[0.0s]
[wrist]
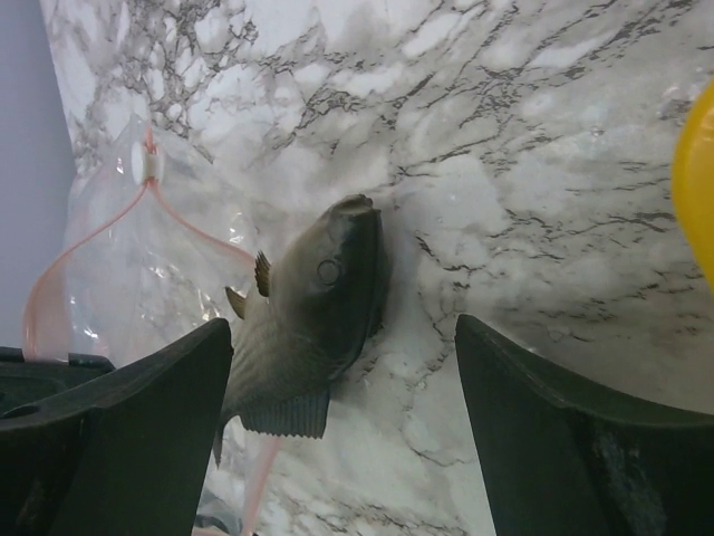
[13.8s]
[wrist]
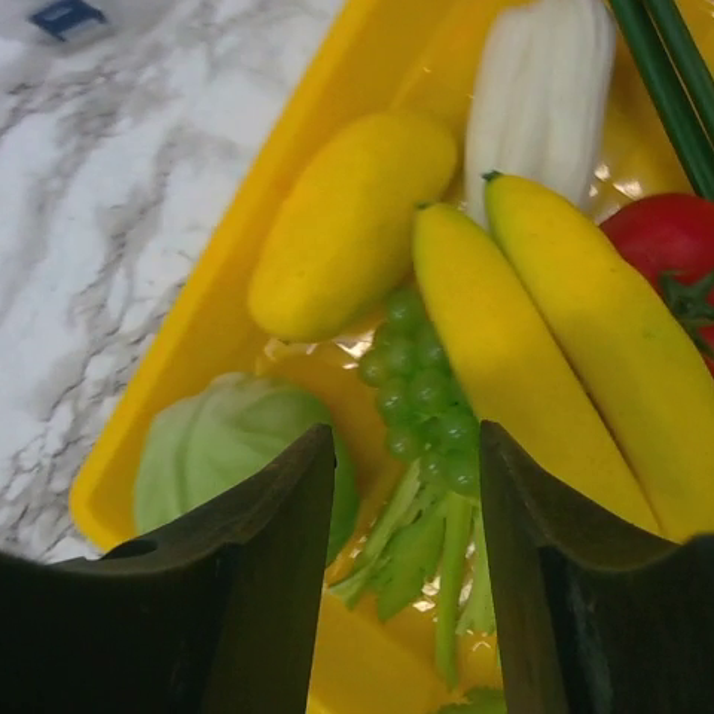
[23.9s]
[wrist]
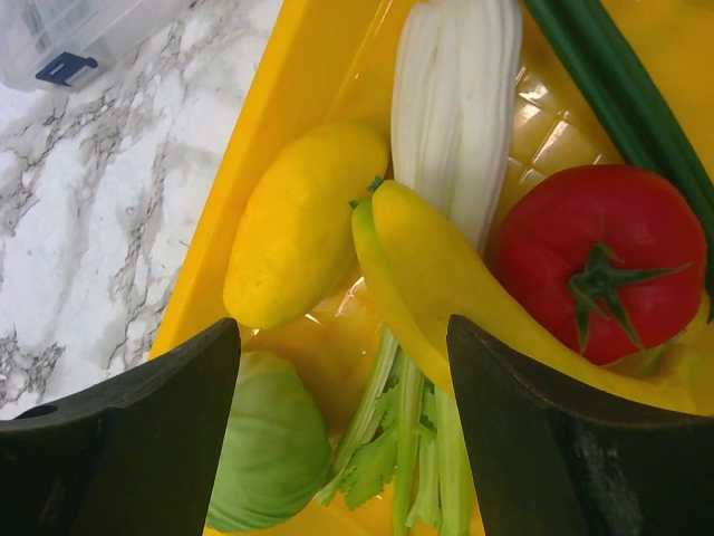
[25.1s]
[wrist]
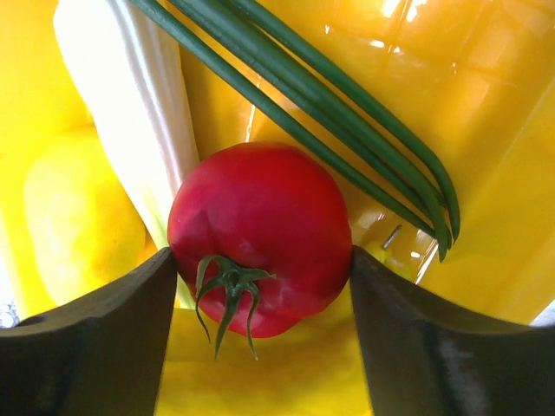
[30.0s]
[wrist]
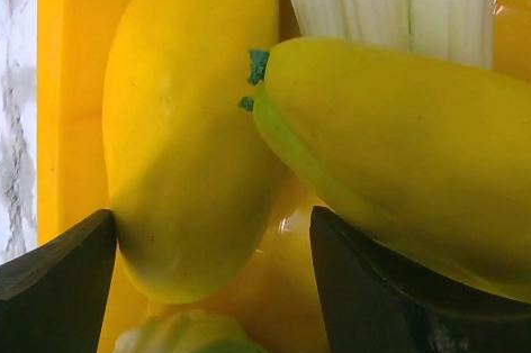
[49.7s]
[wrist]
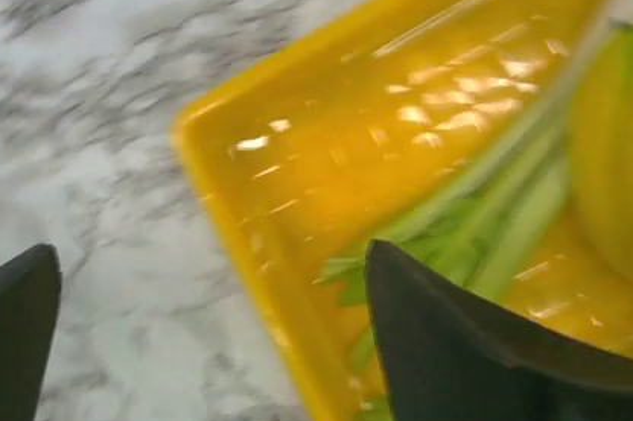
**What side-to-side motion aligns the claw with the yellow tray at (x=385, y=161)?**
Right by 9.9 centimeters.

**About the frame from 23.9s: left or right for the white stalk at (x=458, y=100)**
Right.

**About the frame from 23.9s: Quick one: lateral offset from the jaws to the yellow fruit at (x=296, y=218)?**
Left by 2.3 centimeters.

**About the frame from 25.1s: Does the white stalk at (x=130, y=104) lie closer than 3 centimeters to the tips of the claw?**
No.

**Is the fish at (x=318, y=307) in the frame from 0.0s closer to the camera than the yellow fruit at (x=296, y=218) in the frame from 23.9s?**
Yes.

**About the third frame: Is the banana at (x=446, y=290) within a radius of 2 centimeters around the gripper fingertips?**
No.

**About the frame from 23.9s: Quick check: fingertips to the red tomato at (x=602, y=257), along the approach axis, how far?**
2.4 centimeters.

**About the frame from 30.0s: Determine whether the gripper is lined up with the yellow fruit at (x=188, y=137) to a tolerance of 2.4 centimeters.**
No.

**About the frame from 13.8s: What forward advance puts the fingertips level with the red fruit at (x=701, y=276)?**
7.2 centimeters.

